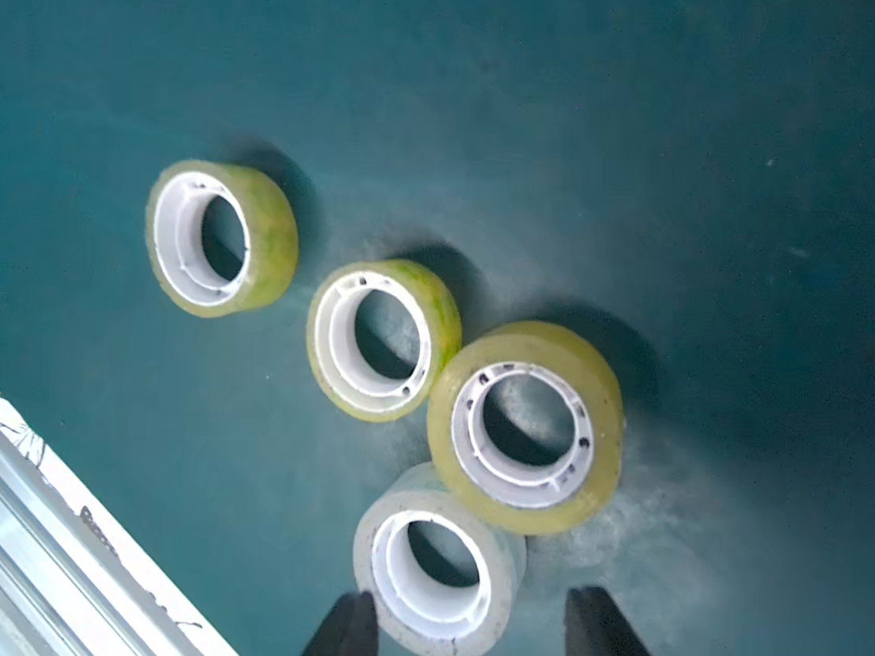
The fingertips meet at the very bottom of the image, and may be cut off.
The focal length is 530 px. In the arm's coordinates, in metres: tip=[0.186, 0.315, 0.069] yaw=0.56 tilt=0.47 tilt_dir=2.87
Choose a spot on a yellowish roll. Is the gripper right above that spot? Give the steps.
Yellowish roll: at (530, 500)
Where the gripper would land: (512, 530)
Gap right in the image ~ 0.004 m
Gap up in the image ~ 0.008 m
Image right, in the arm's axes = (cos(yaw), sin(yaw)) = (cos(0.56), sin(0.56)) = (0.847, 0.531)
Image up, in the arm's axes = (-sin(yaw), cos(yaw)) = (-0.531, 0.847)
Move = gap right * image right + gap up * image up = 0.004 * (0.847, 0.531) + 0.008 * (-0.531, 0.847) = (-0.001, 0.009) m
Target = tip + move = (0.186, 0.315) + (-0.001, 0.009) = (0.185, 0.324) m
Distance to move = sqrt((-0.001)**2 + 0.009**2) = 0.009 m
Lined up (within 0.02 m)? 0.009 < 0.02, so yes
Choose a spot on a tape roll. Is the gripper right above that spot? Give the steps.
Tape roll: at (210, 293)
Where the gripper would land: (512, 530)
Gap right in the image ~ -0.093 m
Gap up in the image ~ 0.055 m
Image right, in the arm's axes = (cos(yaw), sin(yaw)) = (cos(0.56), sin(0.56)) = (0.847, 0.531)
Image up, in the arm's axes = (-sin(yaw), cos(yaw)) = (-0.531, 0.847)
Move = gap right * image right + gap up * image up = -0.093 * (0.847, 0.531) + 0.055 * (-0.531, 0.847) = (-0.108, -0.003) m
Target = tip + move = (0.186, 0.315) + (-0.108, -0.003) = (0.078, 0.312) m
Distance to move = sqrt((-0.108)**2 + (-0.003)**2) = 0.108 m
Lined up (within 0.02 m)? 0.108 >= 0.02, so no
